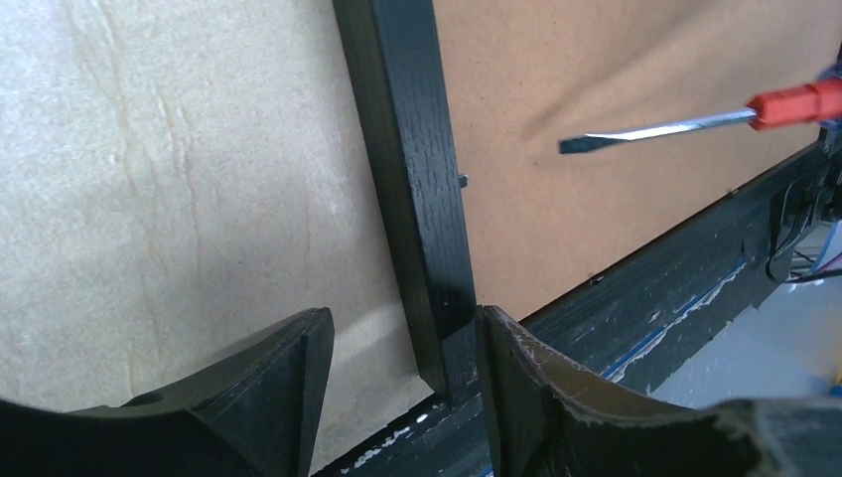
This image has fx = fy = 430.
Check: the screwdriver lies to the left of the end effector? Yes or no?
Answer: no
Give the along-axis distance from the fingertip plane to the screwdriver. Tell me briefly.
Answer: 3.5 centimetres in the pointing direction.
